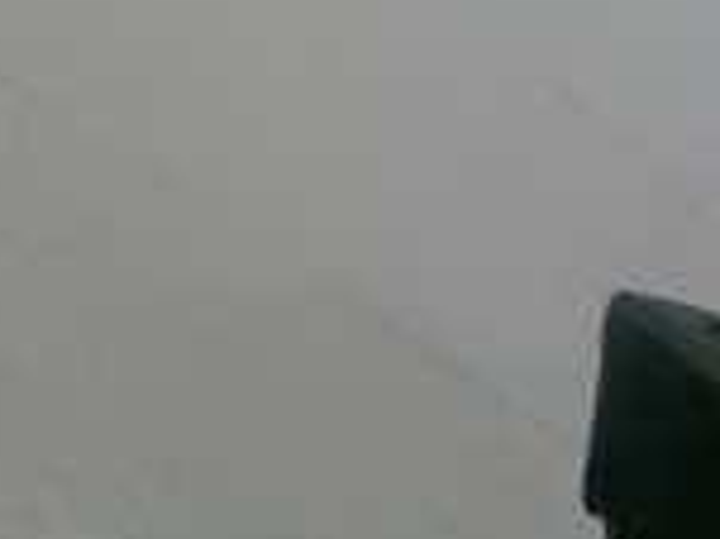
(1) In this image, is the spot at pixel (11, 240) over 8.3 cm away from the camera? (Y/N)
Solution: Y.
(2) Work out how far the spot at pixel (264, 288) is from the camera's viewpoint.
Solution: 18.5 cm.
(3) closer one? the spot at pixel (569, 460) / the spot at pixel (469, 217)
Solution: The spot at pixel (569, 460).
